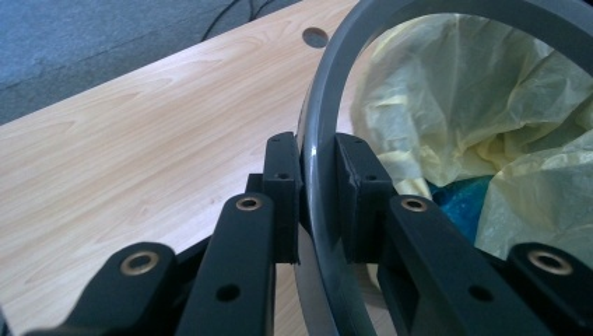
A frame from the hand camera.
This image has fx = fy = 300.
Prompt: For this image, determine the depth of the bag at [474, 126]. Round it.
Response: Somewhere near 30 centimeters.

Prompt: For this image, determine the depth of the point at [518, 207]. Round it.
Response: Somewhere near 27 centimeters.

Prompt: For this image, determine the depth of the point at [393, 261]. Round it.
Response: Somewhere near 8 centimeters.

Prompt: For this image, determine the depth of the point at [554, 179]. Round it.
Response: Somewhere near 24 centimeters.

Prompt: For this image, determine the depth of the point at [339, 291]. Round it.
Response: Somewhere near 8 centimeters.

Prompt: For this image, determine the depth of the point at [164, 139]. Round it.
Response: Somewhere near 42 centimeters.

